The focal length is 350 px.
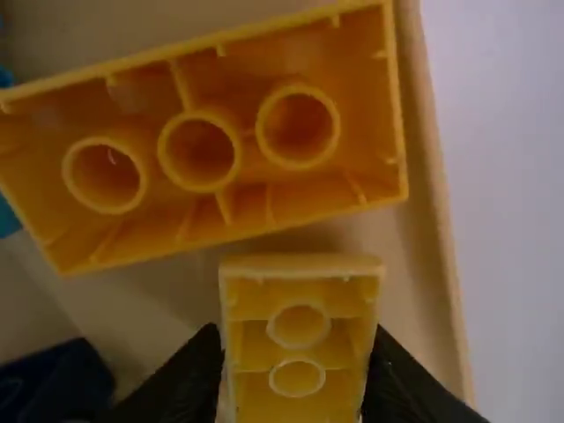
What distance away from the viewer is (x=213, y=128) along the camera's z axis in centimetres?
6.2

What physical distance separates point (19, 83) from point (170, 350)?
7.9 cm

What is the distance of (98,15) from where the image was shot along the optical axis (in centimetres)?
6.4

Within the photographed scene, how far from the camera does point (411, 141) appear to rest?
0.259 ft

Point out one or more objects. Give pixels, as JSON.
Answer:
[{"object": "large yellow brick", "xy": [352, 115]}]

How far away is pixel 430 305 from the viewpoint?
101mm

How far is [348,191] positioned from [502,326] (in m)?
0.087

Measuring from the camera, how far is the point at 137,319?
98 millimetres

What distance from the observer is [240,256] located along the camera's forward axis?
74 mm

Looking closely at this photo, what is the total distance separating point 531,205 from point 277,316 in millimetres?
73

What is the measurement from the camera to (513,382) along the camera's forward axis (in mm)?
123

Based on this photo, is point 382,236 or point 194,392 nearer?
point 194,392

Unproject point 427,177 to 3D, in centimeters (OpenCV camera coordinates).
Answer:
(3.3, -0.9, 8.3)

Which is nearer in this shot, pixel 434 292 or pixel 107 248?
pixel 107 248

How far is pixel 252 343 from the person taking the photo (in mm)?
76

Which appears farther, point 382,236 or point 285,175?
point 382,236

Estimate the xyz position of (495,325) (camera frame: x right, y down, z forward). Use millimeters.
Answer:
(67, 36, 110)
